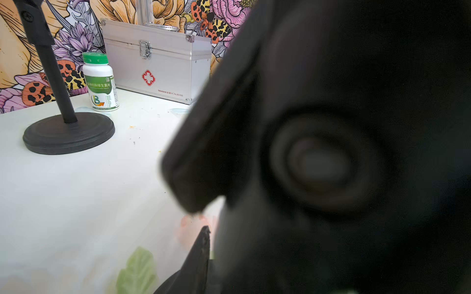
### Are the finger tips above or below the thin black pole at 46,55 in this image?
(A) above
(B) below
B

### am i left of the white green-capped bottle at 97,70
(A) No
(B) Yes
A

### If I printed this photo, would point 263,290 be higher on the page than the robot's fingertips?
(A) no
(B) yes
A

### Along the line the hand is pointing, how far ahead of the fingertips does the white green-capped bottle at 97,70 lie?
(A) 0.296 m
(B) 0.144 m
A

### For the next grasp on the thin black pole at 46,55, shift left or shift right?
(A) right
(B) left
B

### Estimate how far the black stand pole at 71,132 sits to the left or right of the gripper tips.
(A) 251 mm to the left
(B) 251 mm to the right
A

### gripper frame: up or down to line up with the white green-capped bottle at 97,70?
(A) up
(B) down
A

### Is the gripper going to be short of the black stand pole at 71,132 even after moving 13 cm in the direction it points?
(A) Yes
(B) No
A

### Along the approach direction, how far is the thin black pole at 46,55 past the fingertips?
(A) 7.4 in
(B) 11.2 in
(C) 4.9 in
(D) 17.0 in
A

